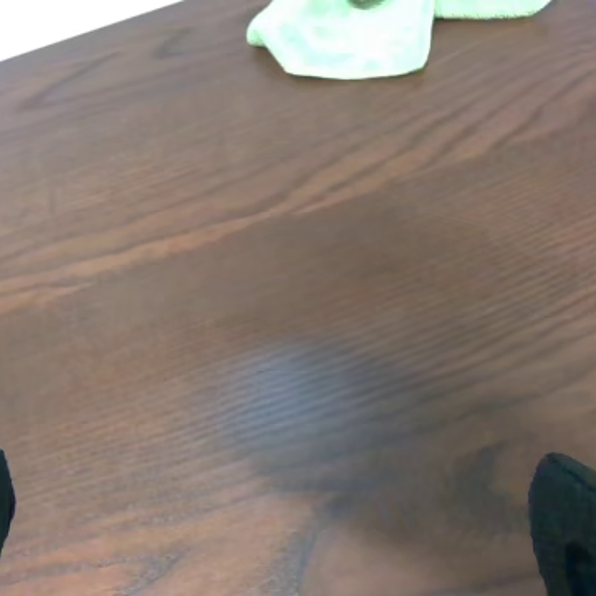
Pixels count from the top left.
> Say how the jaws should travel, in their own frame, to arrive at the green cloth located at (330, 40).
Right by 5.1 centimetres, up by 8.0 centimetres, forward by 41.9 centimetres.
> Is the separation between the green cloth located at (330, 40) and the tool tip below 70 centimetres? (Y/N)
Y.
